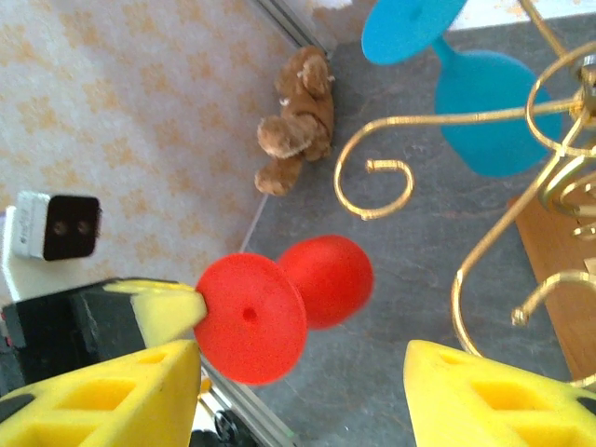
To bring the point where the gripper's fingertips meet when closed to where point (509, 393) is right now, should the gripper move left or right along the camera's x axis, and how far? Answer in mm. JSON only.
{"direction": "right", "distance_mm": 41}

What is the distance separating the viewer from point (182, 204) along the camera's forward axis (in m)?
0.728

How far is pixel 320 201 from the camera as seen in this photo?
2.205 ft

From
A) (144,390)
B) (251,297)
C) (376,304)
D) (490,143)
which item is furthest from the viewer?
(376,304)

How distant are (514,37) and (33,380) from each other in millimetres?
676

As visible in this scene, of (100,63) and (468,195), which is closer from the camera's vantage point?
(468,195)

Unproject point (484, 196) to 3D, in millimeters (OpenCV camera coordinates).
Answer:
(246, -32, 488)

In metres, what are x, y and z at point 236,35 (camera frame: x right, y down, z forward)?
(-0.130, -0.365, 0.715)

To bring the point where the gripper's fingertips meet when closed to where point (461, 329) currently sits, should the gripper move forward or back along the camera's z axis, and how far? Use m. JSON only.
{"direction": "forward", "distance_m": 0.050}

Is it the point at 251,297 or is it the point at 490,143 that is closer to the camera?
the point at 251,297

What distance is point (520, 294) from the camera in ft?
1.395

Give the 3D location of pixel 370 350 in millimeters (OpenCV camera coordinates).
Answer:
(98, 186, 518)

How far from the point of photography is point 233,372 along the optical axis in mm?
210

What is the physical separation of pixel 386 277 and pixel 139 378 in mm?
498

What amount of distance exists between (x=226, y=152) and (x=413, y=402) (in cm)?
72.8

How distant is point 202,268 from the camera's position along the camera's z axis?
0.797 metres

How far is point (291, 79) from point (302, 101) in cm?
7.4

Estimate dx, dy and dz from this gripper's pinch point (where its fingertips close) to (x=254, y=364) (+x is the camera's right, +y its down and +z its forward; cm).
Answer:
(-2.7, 4.6, 11.2)

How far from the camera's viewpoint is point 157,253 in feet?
2.357

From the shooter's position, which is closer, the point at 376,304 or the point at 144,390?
the point at 144,390

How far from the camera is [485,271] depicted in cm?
45.7

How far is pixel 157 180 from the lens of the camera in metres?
0.681

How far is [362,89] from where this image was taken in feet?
2.290

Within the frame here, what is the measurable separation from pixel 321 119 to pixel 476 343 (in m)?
0.425

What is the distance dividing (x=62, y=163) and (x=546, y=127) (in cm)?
63.8

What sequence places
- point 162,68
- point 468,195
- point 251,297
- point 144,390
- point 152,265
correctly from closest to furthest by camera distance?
point 144,390
point 251,297
point 468,195
point 162,68
point 152,265

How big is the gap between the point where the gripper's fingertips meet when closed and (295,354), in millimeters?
109
